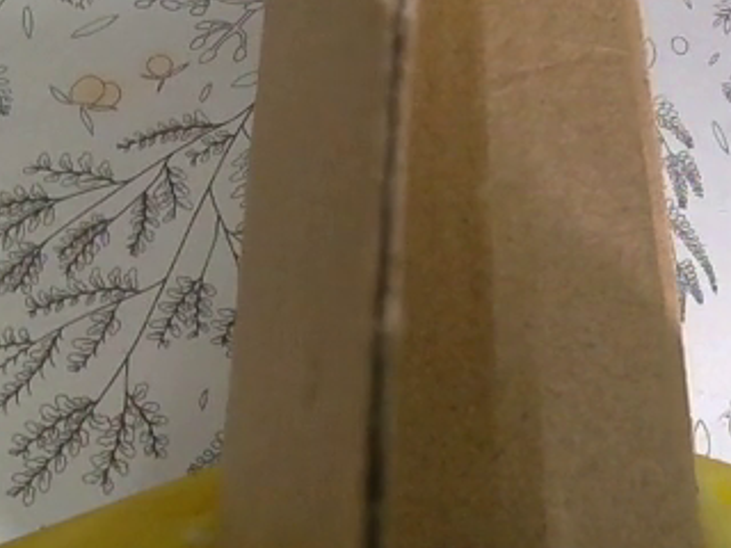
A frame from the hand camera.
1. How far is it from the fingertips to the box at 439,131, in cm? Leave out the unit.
4.1
